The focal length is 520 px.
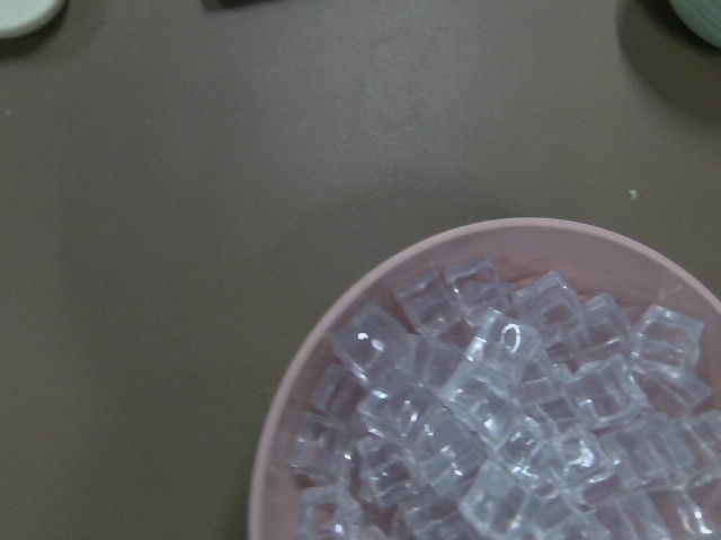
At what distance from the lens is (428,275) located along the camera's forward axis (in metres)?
0.219

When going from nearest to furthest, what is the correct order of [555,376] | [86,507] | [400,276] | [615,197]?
[400,276]
[555,376]
[86,507]
[615,197]

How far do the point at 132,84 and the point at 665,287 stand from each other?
0.920 ft

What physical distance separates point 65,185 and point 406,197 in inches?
7.13

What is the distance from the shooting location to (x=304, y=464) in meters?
0.210

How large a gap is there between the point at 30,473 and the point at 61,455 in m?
0.016

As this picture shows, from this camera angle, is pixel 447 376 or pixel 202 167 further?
pixel 202 167

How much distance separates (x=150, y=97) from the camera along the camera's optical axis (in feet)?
0.936

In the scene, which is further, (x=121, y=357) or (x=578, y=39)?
(x=578, y=39)

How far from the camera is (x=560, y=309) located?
0.229 m

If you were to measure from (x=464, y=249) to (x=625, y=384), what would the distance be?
9.3 centimetres

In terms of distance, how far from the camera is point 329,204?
288mm

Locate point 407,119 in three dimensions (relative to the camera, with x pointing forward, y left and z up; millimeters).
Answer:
(301, -26, 86)

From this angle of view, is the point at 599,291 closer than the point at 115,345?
Yes

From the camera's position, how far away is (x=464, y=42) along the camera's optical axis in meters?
0.314

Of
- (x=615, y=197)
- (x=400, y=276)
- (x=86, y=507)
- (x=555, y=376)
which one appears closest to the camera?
(x=400, y=276)

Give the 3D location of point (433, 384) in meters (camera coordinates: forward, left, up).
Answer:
(0.217, -0.030, -0.048)

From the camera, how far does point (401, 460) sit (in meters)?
0.212

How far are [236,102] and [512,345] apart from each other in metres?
0.196

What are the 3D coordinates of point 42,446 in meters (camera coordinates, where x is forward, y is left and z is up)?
(0.251, 0.155, -0.086)

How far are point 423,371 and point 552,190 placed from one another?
152 mm

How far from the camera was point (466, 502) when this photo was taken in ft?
0.696

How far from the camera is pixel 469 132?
0.305 meters
